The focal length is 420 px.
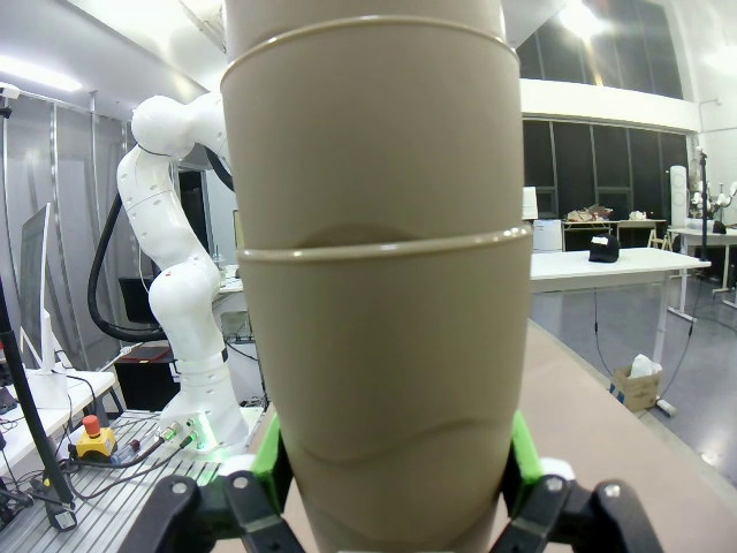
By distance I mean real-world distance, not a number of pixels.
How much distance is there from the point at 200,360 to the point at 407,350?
76.8 cm

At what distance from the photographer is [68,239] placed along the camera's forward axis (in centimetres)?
308.4

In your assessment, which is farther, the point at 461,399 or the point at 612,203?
the point at 612,203

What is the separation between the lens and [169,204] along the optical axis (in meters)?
0.725

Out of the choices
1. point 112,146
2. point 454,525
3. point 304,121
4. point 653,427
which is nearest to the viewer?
point 304,121

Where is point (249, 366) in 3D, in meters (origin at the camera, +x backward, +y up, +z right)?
(-2.312, -0.428, -0.678)

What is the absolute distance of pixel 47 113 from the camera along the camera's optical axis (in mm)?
2533

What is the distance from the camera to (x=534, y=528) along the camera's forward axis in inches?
3.38

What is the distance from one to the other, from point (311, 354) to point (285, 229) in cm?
2.8

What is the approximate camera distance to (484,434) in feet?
0.325

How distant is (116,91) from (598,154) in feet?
20.584

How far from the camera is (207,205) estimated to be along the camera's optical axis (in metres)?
5.512

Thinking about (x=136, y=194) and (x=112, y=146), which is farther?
(x=112, y=146)

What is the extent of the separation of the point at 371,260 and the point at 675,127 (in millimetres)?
7266

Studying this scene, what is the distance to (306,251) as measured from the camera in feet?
0.270

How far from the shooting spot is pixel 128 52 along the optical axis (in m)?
2.391

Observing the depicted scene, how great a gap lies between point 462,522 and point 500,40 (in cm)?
12.8

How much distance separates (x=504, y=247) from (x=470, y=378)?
3.1cm

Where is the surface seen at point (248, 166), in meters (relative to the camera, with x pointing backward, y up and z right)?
(-0.086, 0.028, -0.026)

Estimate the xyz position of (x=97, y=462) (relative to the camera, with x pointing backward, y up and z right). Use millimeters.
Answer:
(-704, -365, -580)

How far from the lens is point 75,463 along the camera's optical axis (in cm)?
69.7

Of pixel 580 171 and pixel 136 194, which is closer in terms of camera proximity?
pixel 136 194

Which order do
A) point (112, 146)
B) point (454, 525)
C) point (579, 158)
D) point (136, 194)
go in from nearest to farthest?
point (454, 525) < point (136, 194) < point (112, 146) < point (579, 158)
